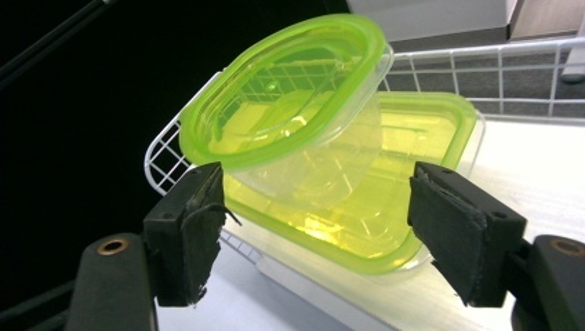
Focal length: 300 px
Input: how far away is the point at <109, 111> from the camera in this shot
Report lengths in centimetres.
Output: 100.3 centimetres
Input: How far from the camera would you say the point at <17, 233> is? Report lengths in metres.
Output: 0.891 metres
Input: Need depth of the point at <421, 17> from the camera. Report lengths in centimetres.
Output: 156.3 centimetres
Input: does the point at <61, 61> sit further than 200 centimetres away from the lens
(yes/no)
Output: no
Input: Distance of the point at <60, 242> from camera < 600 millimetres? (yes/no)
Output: no
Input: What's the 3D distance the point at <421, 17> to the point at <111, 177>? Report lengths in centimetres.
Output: 163.7 centimetres
